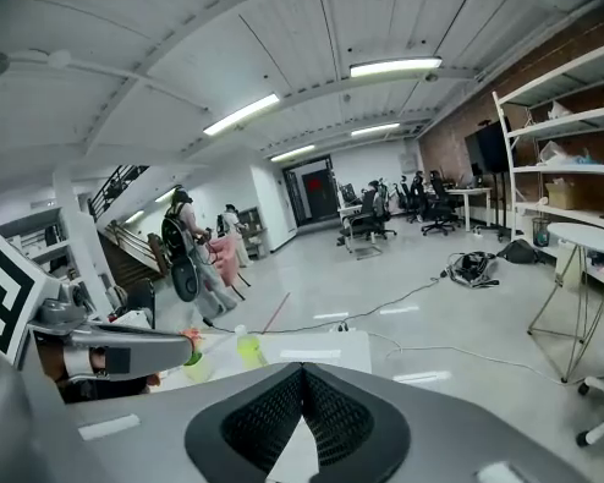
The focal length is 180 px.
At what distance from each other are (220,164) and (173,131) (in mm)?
1960

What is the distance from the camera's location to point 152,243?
422.4cm

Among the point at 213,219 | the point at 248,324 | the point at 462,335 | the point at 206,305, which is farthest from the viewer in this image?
the point at 213,219

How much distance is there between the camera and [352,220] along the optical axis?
99.93 inches

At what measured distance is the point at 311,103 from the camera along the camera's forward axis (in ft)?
10.545

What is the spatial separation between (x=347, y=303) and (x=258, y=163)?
14.974ft

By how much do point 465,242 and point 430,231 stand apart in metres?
0.979

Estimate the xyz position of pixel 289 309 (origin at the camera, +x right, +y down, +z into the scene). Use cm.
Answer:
(-12.8, 67.2, 173.3)

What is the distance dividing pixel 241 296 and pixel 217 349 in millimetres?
1643

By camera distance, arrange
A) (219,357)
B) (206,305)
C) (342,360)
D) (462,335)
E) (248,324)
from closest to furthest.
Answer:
(342,360) → (219,357) → (462,335) → (248,324) → (206,305)

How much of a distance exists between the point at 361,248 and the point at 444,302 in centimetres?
202.7

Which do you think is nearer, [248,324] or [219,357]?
[219,357]

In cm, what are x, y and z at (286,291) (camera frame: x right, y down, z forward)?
(-18.9, 61.0, 219.5)

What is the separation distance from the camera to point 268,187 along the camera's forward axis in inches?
204.74

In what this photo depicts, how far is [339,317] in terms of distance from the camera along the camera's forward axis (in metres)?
1.410

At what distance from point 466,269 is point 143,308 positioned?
2.638 m

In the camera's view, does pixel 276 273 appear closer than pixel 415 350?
No

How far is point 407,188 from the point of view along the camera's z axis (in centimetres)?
431.6

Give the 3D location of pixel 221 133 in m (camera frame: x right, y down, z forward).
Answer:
(-1.503, -2.089, 3.221)

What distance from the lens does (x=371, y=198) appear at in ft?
8.734

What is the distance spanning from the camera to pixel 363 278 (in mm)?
2022

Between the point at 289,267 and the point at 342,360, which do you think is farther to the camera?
the point at 289,267

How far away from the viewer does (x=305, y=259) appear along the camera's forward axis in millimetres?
3433
